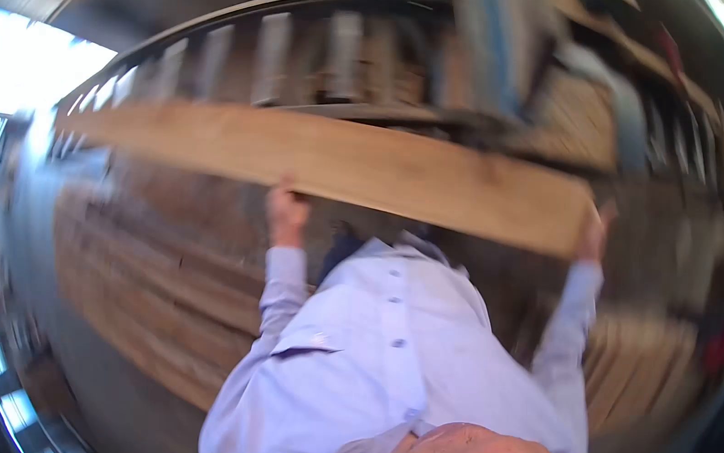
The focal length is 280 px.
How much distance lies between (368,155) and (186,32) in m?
0.777

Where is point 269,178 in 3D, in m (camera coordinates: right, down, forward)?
(-0.200, -0.103, 0.574)

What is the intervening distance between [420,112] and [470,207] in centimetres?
24.4

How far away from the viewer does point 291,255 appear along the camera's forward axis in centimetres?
54.2

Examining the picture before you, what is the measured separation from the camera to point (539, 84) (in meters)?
0.356

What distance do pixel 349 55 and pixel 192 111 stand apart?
0.468 metres

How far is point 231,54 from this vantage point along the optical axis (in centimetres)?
62.0

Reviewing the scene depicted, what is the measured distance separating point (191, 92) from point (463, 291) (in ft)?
2.803

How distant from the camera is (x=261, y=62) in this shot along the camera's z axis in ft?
2.025

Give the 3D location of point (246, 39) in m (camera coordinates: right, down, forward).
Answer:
(-0.327, -0.525, 0.613)

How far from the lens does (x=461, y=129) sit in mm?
595

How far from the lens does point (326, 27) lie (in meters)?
0.606

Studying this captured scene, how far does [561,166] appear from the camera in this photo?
1.805 ft

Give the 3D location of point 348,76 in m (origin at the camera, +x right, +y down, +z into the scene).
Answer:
(-0.032, -0.362, 0.608)

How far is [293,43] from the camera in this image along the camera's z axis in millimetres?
615

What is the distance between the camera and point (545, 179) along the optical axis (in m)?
0.488

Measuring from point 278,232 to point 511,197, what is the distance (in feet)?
1.524
